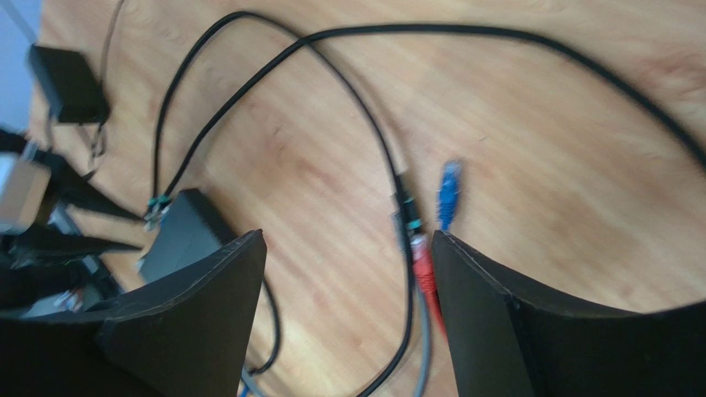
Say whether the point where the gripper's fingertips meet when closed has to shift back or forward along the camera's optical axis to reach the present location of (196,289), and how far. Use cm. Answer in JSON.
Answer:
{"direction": "back", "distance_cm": 6.4}

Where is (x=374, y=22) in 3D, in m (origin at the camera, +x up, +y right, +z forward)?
(0.136, 0.020, 0.274)

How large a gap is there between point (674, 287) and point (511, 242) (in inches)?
3.54

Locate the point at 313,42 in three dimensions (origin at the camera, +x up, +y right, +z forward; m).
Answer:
(0.133, -0.030, 0.304)

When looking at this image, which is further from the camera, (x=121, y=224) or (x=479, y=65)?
(x=121, y=224)

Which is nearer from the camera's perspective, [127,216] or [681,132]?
[681,132]

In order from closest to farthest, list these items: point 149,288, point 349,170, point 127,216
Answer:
point 149,288 → point 349,170 → point 127,216

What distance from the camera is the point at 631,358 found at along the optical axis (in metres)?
0.05

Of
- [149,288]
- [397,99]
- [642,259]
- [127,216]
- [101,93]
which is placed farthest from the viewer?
[101,93]

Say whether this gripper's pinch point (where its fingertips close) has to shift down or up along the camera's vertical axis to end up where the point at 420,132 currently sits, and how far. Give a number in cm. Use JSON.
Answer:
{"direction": "up", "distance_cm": 6.7}

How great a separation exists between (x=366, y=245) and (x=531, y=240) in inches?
5.09

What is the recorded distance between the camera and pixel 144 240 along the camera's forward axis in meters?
0.49

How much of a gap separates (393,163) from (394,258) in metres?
0.08

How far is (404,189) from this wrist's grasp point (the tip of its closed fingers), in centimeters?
13.7

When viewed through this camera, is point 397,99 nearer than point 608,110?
No

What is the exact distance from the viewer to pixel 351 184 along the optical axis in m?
0.31

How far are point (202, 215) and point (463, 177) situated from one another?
0.884ft

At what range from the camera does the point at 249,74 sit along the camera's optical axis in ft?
1.14

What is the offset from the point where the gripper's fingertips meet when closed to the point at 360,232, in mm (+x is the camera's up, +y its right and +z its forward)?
(-14, 11, 160)

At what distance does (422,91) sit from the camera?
10.43 inches

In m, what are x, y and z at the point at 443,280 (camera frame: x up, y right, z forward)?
(-0.030, 0.034, 0.127)

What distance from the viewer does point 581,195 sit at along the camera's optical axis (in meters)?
0.22

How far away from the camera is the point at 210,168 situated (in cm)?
39.8

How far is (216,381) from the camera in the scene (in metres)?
0.10

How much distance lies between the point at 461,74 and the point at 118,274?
565 millimetres

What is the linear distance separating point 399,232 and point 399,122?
87mm

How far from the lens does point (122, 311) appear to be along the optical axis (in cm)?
6.6
